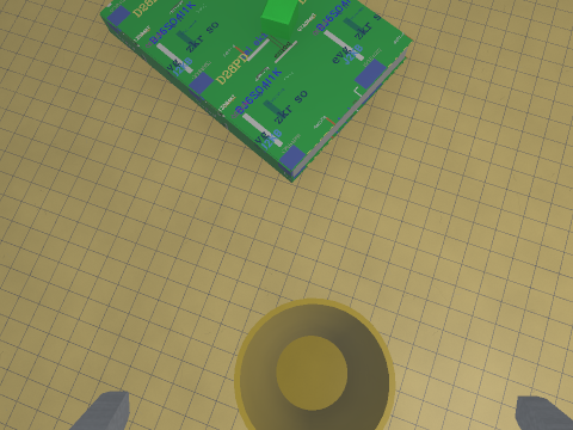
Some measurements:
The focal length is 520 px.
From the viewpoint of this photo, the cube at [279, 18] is 38.1 centimeters away.
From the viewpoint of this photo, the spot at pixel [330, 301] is 26.2 centimeters away.
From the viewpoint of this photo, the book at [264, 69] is 39.6 centimeters away.
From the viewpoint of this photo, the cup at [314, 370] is 35.7 centimeters away.
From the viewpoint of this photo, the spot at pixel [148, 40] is 40.6 centimeters away.
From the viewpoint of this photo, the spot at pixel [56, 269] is 38.6 centimeters away.
